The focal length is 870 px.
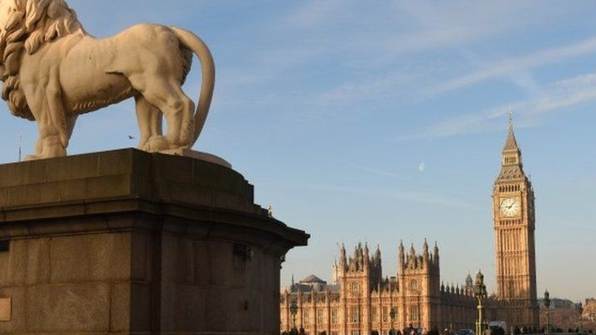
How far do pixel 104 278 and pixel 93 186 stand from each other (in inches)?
33.7

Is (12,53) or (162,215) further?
(12,53)

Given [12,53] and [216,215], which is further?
[12,53]

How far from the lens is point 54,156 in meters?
9.62

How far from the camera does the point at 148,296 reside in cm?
806

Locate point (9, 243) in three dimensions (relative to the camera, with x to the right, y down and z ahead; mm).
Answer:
(-2826, 744, 8580)

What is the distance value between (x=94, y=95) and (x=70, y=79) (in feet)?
1.02

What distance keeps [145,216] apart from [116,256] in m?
0.47

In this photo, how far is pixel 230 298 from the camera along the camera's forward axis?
873 cm

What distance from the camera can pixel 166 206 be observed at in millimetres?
8002

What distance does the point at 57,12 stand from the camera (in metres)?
9.92

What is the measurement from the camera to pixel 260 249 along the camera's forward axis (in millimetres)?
9336

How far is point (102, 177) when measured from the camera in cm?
815

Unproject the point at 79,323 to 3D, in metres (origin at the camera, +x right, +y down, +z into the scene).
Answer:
(-2.03, 1.45, 8.11)

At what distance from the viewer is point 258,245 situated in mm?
9235

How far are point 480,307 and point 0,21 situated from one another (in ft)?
111

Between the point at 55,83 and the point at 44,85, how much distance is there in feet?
0.60

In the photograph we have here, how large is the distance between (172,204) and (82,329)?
144 cm

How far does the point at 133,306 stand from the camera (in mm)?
7916

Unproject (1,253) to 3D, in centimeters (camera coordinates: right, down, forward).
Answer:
(-293, 85, 864)
